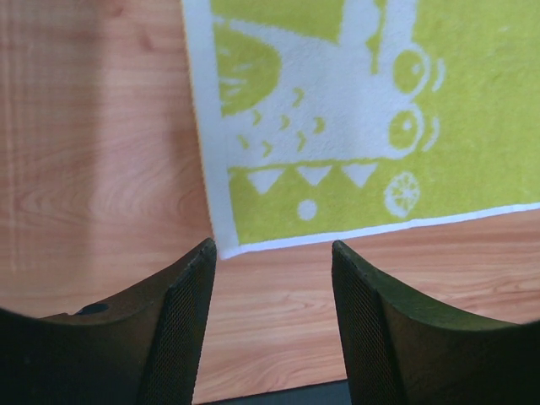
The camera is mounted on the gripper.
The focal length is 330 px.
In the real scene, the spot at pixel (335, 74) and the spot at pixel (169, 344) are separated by 178 mm, point to point.
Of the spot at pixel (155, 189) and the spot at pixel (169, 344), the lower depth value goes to the spot at pixel (169, 344).
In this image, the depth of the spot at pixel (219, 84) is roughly 190 mm.
